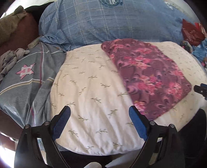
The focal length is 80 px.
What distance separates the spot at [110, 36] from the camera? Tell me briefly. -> Approximately 41.7 cm.
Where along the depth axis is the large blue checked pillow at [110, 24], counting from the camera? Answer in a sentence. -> I'd estimate 37.5 cm.
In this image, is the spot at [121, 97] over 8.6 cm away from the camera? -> Yes
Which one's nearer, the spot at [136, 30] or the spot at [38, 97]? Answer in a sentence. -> I'd say the spot at [38, 97].
